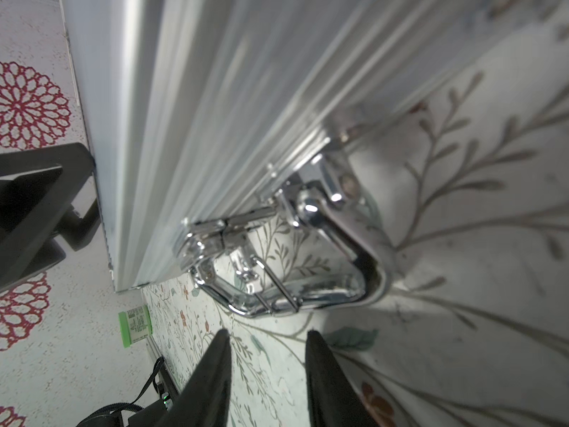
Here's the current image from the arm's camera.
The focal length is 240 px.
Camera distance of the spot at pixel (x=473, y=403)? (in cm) 6.4 cm.
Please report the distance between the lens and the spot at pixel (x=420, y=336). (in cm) 7.2 cm.
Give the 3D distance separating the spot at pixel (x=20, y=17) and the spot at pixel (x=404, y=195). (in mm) 821 mm.
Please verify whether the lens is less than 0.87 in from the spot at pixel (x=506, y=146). No.
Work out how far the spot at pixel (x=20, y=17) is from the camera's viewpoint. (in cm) 46.7 cm.
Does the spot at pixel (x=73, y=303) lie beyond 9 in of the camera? Yes.
